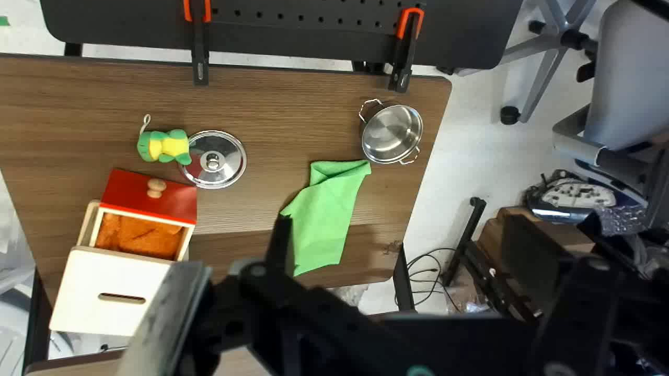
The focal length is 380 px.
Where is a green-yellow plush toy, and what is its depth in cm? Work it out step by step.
Position in the image: (165, 146)
Endpoints: (139, 137), (188, 141)
Size in pixels = √((188 − 139)² + (141 − 137)²) = 49 px
Actual size ≈ 6.0 cm
Distance from the camera = focal length × actual size / size in pixels = 380 × 6.0 / 49 = 46.5 cm
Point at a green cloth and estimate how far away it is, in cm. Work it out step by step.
Position in the image: (327, 219)
Endpoints: (286, 203), (349, 225)
Size in pixels = √((349 − 286)² + (225 − 203)²) = 67 px
Actual size ≈ 11.5 cm
Distance from the camera = focal length × actual size / size in pixels = 380 × 11.5 / 67 = 65.2 cm
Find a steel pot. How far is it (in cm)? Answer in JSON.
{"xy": [392, 133], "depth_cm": 58.8}
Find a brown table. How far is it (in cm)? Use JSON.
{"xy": [283, 94], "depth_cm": 52.5}
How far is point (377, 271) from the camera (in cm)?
77.7
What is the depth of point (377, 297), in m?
1.799
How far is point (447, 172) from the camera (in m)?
1.492
